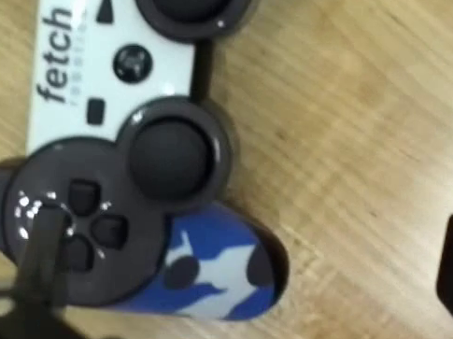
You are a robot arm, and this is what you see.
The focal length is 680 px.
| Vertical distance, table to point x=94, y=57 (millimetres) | 42 |
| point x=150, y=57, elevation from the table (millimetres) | 45 |
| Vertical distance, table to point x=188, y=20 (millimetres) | 50 |
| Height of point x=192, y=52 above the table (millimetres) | 45 |
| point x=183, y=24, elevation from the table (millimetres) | 49 |
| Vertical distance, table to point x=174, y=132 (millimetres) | 56 |
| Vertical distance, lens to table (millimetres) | 224 |
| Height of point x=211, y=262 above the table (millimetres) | 39 |
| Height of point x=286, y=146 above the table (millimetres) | 0 |
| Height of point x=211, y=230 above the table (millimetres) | 39 |
